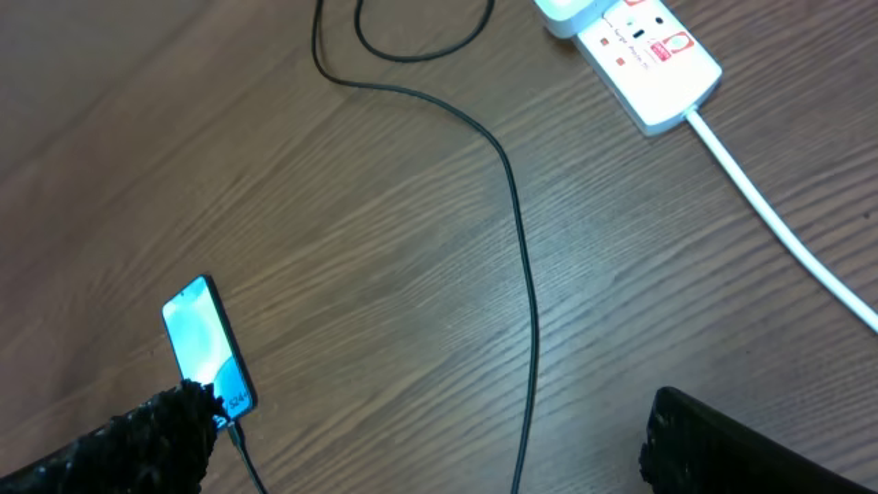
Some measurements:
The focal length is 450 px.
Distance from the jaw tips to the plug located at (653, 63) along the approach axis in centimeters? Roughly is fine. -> 29
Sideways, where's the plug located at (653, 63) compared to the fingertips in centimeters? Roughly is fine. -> 16 right
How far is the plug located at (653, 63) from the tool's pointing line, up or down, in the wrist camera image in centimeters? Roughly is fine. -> 6 up
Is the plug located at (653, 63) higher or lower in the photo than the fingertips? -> higher
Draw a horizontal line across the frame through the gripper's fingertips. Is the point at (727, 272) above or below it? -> above
